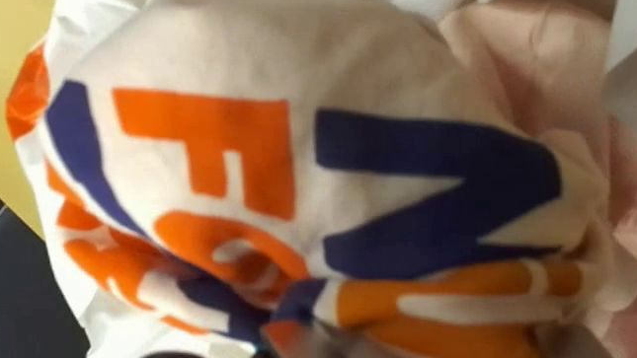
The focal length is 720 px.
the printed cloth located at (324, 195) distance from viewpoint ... 11 cm
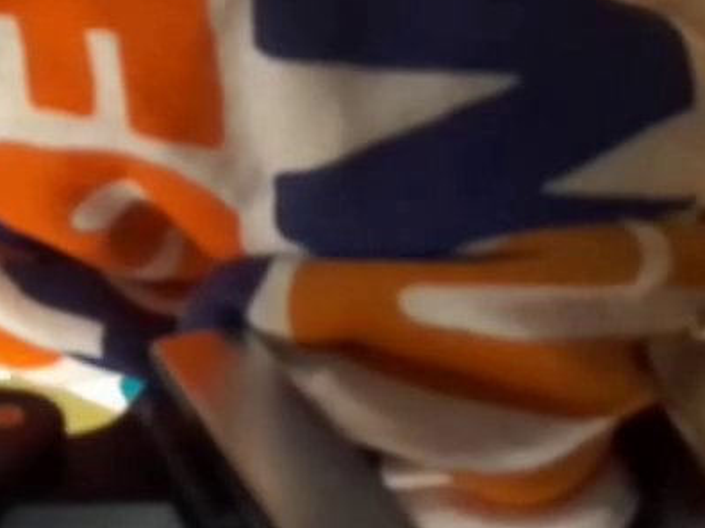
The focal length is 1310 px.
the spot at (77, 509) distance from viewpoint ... 11 cm
